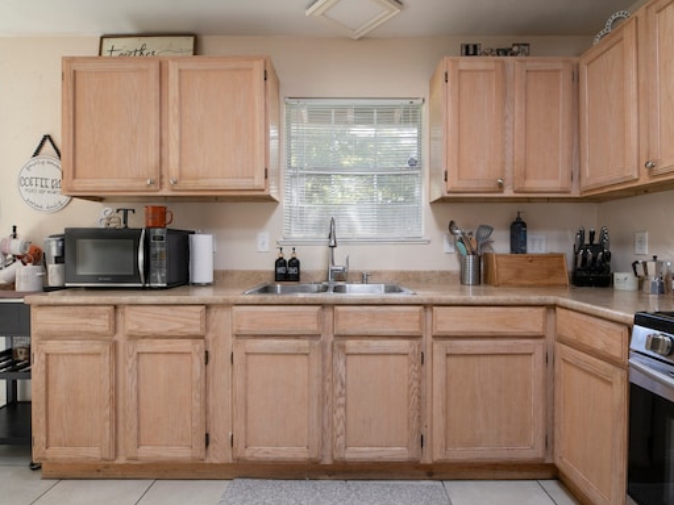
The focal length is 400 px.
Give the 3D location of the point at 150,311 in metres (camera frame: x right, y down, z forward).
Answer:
(-0.90, 0.28, 1.96)

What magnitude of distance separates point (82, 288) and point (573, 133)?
2.87m

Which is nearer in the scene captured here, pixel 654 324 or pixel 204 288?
pixel 654 324

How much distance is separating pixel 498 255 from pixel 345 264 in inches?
36.9

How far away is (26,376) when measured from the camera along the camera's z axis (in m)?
2.05

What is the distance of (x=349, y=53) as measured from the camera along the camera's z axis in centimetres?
258

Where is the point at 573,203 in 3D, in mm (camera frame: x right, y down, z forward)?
(1546, -324, 2556)

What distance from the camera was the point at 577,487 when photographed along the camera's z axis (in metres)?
1.75

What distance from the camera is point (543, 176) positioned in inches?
87.7

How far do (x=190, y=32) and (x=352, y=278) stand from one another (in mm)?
1893

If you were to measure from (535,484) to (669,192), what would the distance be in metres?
1.61

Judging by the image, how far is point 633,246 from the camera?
2.23 metres

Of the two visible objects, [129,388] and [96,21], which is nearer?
[129,388]

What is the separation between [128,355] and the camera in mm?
1974

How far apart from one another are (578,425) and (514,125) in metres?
1.55

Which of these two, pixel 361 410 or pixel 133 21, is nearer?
pixel 361 410

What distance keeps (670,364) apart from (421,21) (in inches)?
86.0

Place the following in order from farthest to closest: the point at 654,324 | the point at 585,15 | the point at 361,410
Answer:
the point at 585,15 > the point at 361,410 > the point at 654,324

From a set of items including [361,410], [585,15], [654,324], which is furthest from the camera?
[585,15]

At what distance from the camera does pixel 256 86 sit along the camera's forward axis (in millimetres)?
2205

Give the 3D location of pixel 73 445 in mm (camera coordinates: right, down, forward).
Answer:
(-1278, 934, 1988)

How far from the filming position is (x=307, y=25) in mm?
2449

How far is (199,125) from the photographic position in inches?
87.8
